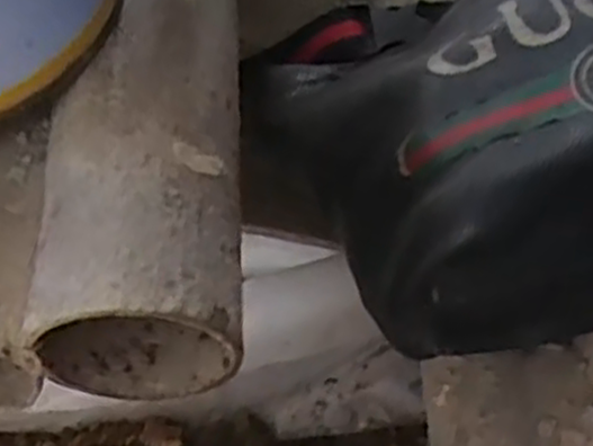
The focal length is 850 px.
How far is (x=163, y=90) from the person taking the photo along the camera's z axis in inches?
8.37

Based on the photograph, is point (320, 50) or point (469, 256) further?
point (320, 50)

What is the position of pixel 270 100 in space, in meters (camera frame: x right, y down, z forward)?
(-0.010, -0.053, 0.391)

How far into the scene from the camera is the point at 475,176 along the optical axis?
11.43 inches

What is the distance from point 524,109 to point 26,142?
167 mm

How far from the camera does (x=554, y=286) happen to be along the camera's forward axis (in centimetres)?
29.4

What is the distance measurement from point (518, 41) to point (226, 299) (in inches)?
7.03

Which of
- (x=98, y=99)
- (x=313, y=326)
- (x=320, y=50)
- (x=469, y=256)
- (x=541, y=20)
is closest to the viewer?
(x=98, y=99)

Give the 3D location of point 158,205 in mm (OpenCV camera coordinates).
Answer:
(-30, -3, 194)

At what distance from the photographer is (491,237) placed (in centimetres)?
28.4

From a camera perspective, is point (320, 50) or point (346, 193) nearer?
point (346, 193)

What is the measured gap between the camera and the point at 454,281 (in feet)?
0.953

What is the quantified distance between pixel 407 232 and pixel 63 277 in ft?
0.491

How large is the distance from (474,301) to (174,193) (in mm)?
138

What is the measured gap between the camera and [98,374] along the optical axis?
216 mm

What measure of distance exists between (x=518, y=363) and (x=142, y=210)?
0.655ft

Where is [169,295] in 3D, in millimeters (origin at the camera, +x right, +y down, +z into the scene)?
(-26, 16, 182)

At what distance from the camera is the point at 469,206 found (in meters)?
0.285

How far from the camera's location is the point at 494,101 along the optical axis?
30.5cm

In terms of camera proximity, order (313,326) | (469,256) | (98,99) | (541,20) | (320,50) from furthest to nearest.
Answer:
1. (313,326)
2. (320,50)
3. (541,20)
4. (469,256)
5. (98,99)

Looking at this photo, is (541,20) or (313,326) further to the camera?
(313,326)

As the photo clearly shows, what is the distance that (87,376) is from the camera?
0.704ft

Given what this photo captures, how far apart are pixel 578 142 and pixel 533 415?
0.368 feet
